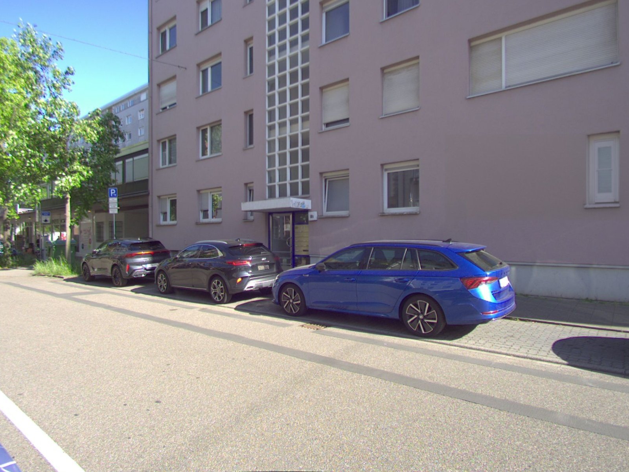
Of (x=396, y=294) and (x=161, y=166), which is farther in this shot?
(x=161, y=166)

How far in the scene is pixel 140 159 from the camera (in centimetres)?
2428

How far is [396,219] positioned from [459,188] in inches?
72.8

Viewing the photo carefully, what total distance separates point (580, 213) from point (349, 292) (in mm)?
5443

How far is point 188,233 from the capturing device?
17.4 metres

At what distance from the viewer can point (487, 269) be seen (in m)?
5.89

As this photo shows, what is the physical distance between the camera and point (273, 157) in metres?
14.9

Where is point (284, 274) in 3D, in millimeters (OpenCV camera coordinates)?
(-638, 780, 8155)

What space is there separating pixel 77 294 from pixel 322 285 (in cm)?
827

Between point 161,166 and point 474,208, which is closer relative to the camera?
point 474,208

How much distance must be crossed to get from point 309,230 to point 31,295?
8552 mm

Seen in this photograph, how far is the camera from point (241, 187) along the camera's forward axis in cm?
1526

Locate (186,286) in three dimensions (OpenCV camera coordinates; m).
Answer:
(-3.42, 1.31, 10.24)

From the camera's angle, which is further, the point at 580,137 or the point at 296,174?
the point at 296,174

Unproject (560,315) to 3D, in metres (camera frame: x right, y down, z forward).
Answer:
(4.34, 1.37, 7.29)

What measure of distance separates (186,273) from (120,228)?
2028 cm

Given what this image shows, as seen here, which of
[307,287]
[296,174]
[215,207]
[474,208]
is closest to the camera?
[307,287]

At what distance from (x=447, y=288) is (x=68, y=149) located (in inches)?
686

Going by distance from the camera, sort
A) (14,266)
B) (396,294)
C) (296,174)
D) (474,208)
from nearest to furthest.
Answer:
1. (396,294)
2. (474,208)
3. (296,174)
4. (14,266)

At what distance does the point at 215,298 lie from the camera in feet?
30.9

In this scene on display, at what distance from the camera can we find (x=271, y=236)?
14.5 m

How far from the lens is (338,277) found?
280 inches

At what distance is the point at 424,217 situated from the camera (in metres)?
10.7
